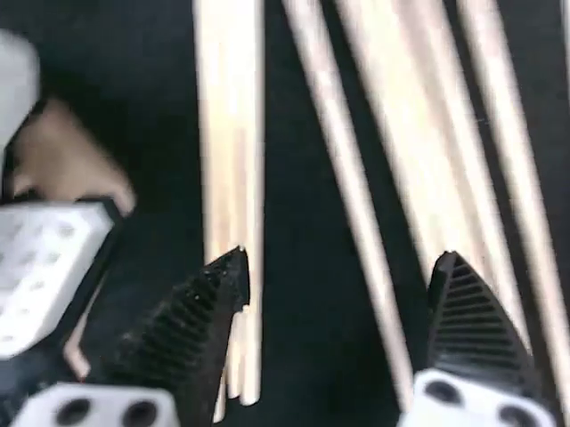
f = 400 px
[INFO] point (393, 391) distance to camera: 6.1 inches.
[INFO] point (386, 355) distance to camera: 6.0 inches.
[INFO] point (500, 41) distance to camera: 5.4 inches.
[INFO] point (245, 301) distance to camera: 5.0 inches.
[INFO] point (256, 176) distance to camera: 5.7 inches.
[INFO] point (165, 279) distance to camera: 5.9 inches.
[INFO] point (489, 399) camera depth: 2.9 inches.
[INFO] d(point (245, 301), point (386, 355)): 2.4 inches.
